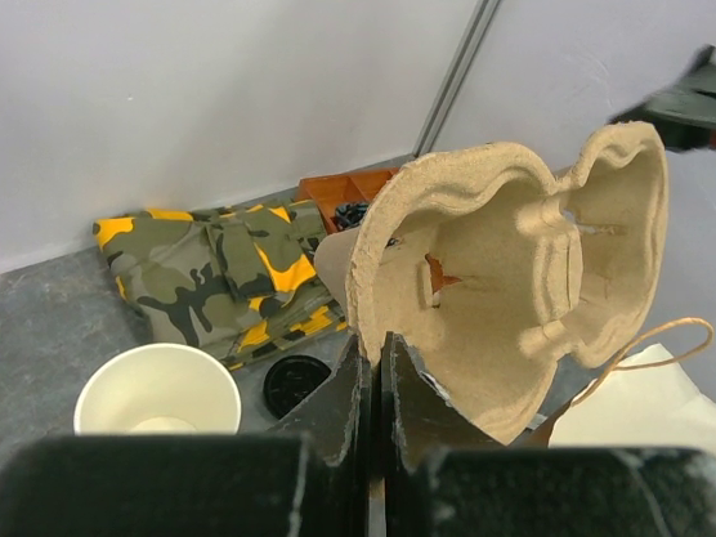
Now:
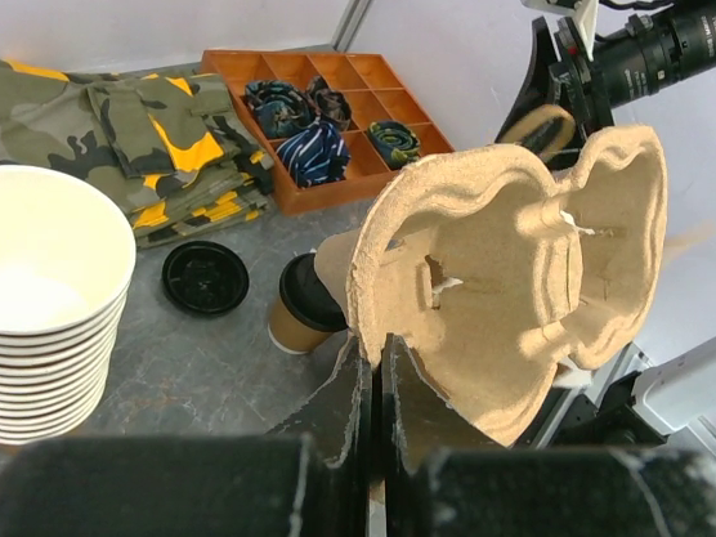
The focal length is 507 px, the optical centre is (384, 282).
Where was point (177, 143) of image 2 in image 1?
[277, 267]
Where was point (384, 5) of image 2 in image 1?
[460, 116]
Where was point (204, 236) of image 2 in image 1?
[299, 349]
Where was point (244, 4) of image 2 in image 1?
[334, 135]
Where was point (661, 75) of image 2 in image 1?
moved
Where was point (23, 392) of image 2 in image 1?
hidden
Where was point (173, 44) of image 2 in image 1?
[275, 175]
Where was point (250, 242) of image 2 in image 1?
[340, 351]
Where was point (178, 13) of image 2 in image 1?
[279, 151]
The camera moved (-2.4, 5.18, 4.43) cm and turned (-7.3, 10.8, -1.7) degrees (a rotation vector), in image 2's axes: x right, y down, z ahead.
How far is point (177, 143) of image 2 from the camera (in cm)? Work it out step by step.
Same point in image 1: (277, 267)
Lens distortion: small
Without the rotation = (277, 267) rotated by (7.3, -10.8, 1.7) degrees = (171, 194)
Parallax in y = 194 - 143 = 51 px
Pixels from centre = 194 - 282 = -88 px
Depth = (focal length · move down - pixels from centre · move ahead) / parallax = (507 · 5.18 - (-88) · 4.43) / 51 = (2626.26 - (-389.84)) / 51 = 3016.1 / 51 = 59.1 cm
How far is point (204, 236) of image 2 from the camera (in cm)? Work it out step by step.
Same point in image 1: (299, 349)
Lens distortion: small
Without the rotation = (299, 349) rotated by (7.3, -10.8, 1.7) degrees = (196, 281)
Parallax in y = 281 - 236 = 45 px
Pixels from centre = 281 - 282 = -1 px
Depth = (focal length · move down - pixels from centre · move ahead) / parallax = (507 · 5.18 - (-1) · 4.43) / 45 = (2626.26 - (-4.43)) / 45 = 2630.69 / 45 = 58.5 cm
